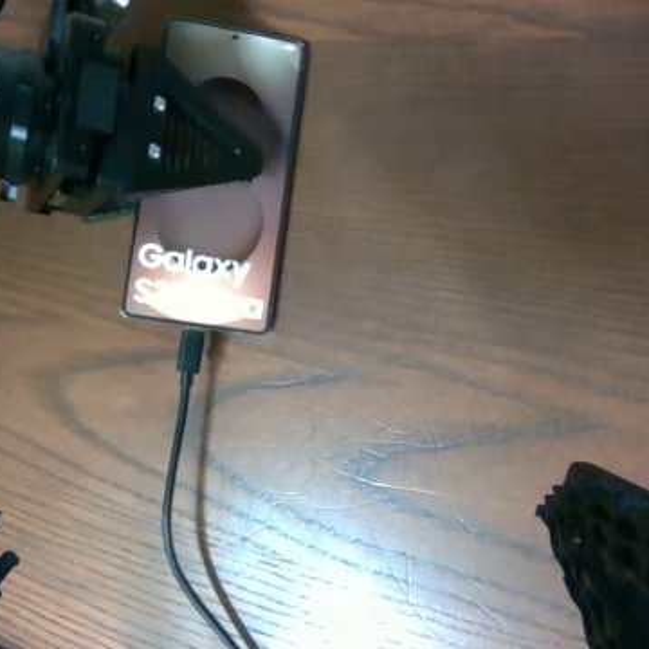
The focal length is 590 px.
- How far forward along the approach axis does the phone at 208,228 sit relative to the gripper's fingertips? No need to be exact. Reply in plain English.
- It's 238 mm.
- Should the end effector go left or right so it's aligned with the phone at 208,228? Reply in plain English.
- left
